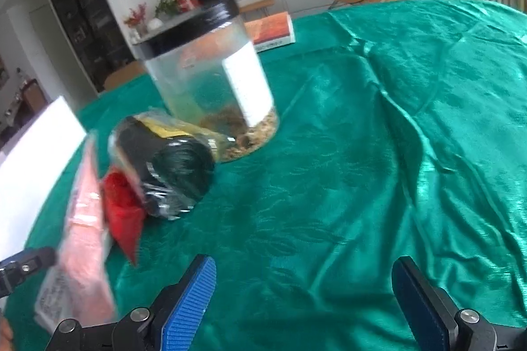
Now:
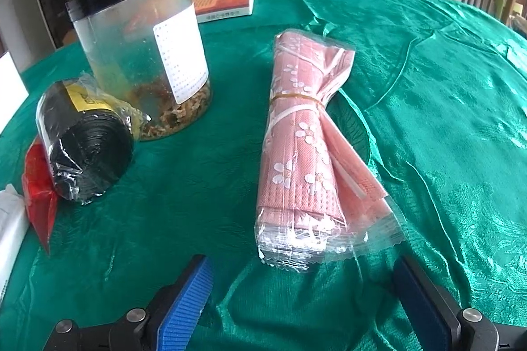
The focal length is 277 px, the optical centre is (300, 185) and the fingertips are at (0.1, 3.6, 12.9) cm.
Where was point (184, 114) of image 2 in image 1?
[257, 136]
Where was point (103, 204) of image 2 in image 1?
[189, 219]
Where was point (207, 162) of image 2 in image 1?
[286, 175]
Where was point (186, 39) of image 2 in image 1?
[250, 70]
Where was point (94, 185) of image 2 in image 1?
[181, 203]
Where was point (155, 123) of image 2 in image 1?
[231, 146]
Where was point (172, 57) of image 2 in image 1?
[241, 87]
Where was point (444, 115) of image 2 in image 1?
[482, 111]
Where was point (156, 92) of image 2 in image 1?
[227, 119]
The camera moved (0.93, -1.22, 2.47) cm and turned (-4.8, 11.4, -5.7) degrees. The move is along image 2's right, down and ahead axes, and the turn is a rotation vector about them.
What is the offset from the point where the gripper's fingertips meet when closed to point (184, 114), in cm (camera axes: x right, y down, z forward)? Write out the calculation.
Same point in image 1: (257, 136)
Lens distortion: too large to triangulate
Estimated depth ≈ 17.5 cm
Right of the camera ≈ -8.0 cm
Down from the camera ≈ -4.9 cm
From the fingertips = (right, down, depth) - fingertips = (-8.0, -4.9, 17.5) - (0.1, 3.6, 12.9) = (-8.1, -8.5, 4.6) cm
Would the fingertips close on that exact spot? no
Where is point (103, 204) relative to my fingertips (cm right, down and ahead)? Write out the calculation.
Same point in image 1: (189, 219)
Lens distortion: too large to triangulate
Estimated depth ≈ 14.1 cm
Right of the camera ≈ -12.3 cm
Down from the camera ≈ 1.2 cm
From the fingertips = (right, down, depth) - fingertips = (-12.3, 1.2, 14.1) - (0.1, 3.6, 12.9) = (-12.4, -2.4, 1.2) cm
Would the fingertips close on that exact spot? no
